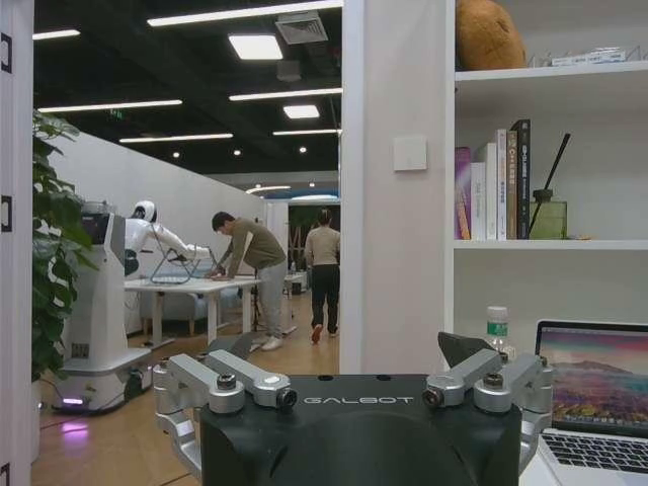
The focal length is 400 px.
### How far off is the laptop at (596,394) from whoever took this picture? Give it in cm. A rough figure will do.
67 centimeters.

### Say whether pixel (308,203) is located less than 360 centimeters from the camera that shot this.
Nope.

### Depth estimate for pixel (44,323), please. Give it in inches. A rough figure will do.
74 inches.

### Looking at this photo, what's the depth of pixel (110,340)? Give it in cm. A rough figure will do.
251 centimeters.

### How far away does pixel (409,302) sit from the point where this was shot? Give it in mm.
1077 millimeters.

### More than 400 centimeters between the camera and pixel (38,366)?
Nope.

